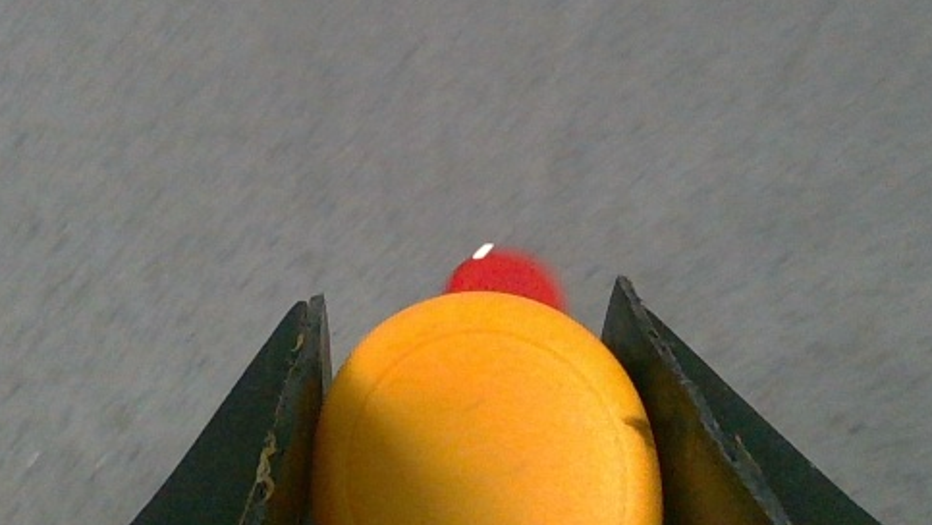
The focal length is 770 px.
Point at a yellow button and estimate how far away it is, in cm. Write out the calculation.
Position in the image: (485, 471)
Edge pixels: (315, 448), (653, 448)
Size in pixels = 653 - 315 = 338 px
Physical size ≈ 3.5 cm
Distance from the camera = focal length · physical size / size in pixels = 770 · 3.5 / 338 = 8.0 cm
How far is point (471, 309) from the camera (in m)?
0.086
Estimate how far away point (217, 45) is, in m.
0.424
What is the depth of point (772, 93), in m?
0.420
